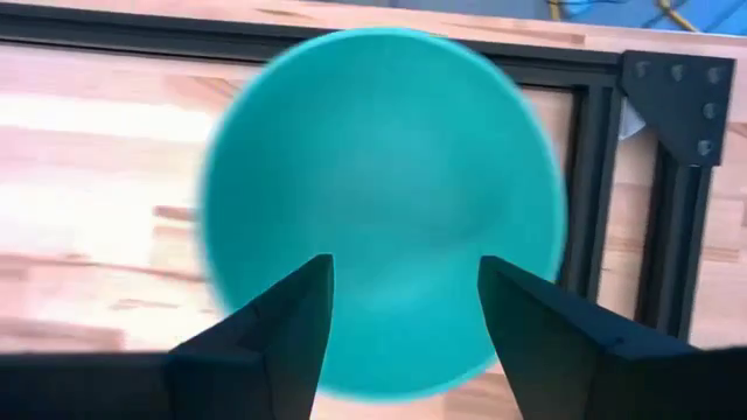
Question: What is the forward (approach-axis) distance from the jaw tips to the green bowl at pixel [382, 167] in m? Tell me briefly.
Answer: Estimated 0.142 m.

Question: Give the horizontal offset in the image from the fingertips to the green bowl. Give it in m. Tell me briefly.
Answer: I'd say 0.004 m to the left.

